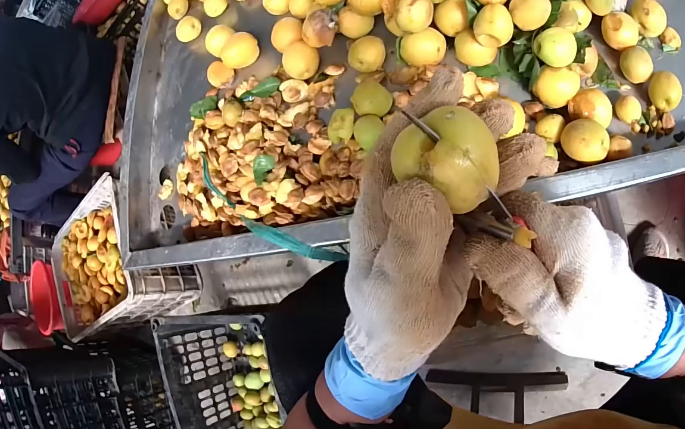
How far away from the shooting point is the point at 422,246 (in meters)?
0.154

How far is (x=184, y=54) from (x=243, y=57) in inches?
8.44

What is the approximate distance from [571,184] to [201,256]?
444 mm

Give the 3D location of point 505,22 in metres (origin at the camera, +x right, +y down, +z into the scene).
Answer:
(0.161, -0.196, 0.312)

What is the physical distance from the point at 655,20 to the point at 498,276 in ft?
1.348

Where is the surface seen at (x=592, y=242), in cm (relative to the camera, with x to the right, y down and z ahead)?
(12.8, 1.7, 15.8)

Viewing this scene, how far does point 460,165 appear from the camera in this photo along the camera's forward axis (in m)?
0.145

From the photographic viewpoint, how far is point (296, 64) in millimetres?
455

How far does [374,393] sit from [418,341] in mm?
65

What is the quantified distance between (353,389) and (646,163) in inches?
13.15

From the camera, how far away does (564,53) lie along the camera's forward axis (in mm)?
295

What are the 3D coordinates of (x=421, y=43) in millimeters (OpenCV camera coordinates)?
(86, -196, 384)

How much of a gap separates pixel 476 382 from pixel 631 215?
52.1cm

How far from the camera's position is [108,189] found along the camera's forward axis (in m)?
0.958

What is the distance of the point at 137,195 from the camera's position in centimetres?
59.3

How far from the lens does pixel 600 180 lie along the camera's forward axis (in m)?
0.286

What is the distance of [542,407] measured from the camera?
0.674 metres

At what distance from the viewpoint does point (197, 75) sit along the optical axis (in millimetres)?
591
